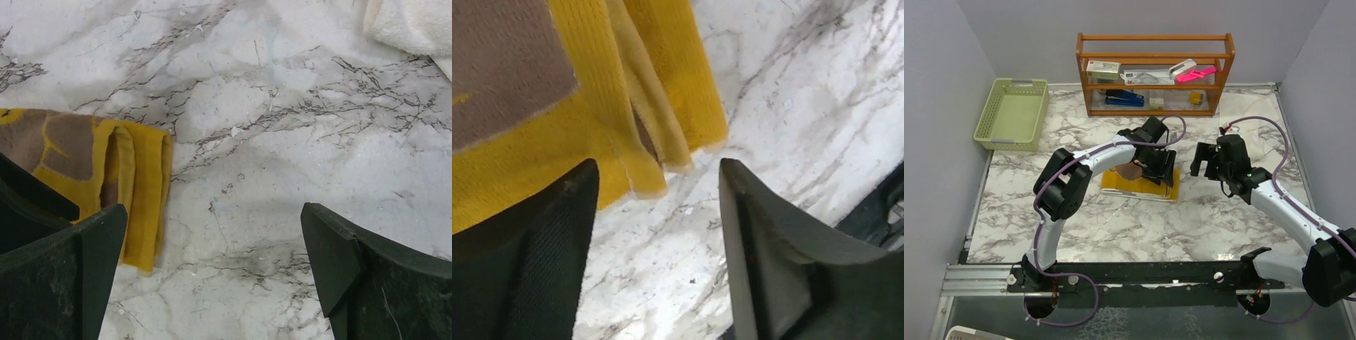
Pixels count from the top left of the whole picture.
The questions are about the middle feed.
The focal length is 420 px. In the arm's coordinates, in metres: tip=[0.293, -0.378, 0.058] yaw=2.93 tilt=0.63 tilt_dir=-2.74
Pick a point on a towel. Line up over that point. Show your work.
Towel: at (459, 71)
Spot straight below the gripper: (639, 147)
Error right in the picture ≈ -0.054 m
Error up in the picture ≈ 0.045 m
Picture right, in the arm's axes = (cos(yaw), sin(yaw)) = (cos(2.93), sin(2.93)) = (-0.978, 0.210)
Picture up, in the arm's axes = (-sin(yaw), cos(yaw)) = (-0.210, -0.978)
Move = error right × picture right + error up × picture up = -0.054 × (-0.978, 0.210) + 0.045 × (-0.210, -0.978) = (0.043, -0.055) m
Target = tip + move = (0.293, -0.378) + (0.043, -0.055) = (0.336, -0.433) m
Distance to move = √(0.043² + (-0.055)²) = 0.070 m
Already lined up (within 0.02 m)? 0.070 ≥ 0.02, so no
